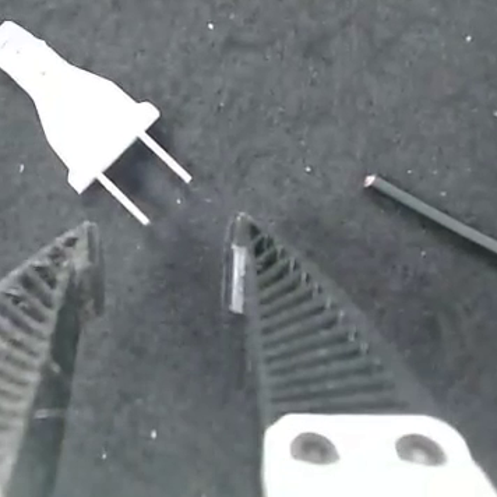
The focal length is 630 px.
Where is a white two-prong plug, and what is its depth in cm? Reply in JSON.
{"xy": [91, 120], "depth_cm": 13.6}
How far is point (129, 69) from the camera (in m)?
0.145
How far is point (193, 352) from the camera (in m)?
0.141
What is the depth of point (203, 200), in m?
0.143
